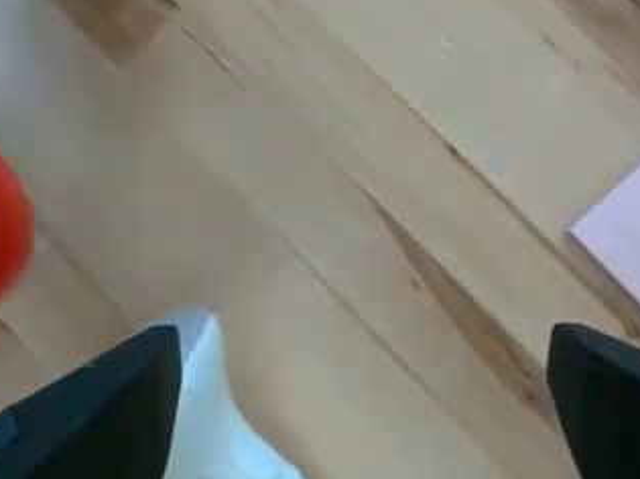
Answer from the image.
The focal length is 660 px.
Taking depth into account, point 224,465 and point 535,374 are 15.4 cm apart.
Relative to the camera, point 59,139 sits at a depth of 35.9 cm.
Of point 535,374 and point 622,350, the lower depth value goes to point 622,350.
